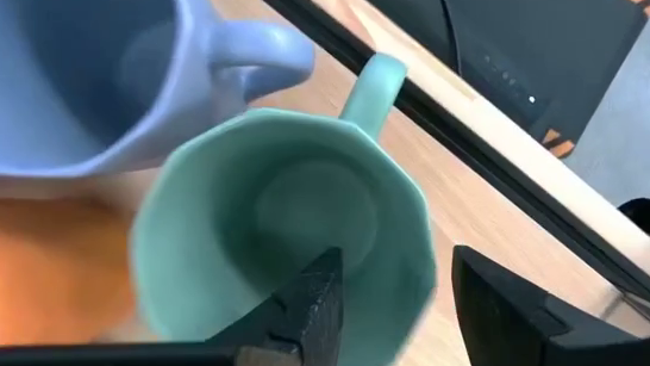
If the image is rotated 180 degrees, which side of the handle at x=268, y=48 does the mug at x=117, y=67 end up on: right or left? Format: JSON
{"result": "right"}
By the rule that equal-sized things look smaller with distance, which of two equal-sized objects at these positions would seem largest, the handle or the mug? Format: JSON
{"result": "the handle"}
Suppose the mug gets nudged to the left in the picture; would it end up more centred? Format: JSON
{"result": "no"}
